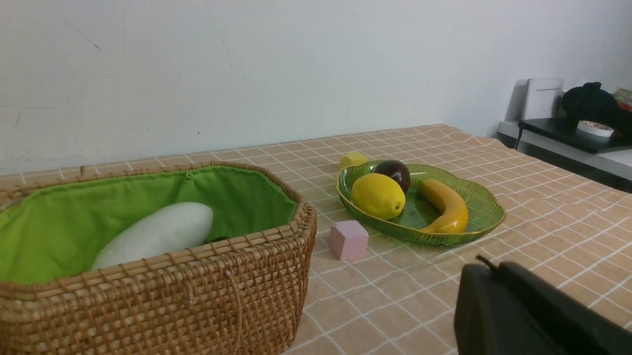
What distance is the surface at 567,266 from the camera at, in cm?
About 61.2 cm.
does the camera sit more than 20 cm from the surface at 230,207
Yes
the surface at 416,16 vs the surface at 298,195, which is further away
The surface at 416,16 is farther.
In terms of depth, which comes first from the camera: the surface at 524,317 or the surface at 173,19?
The surface at 524,317, by the look of it.
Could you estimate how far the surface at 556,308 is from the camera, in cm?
The depth is 9.3 cm.
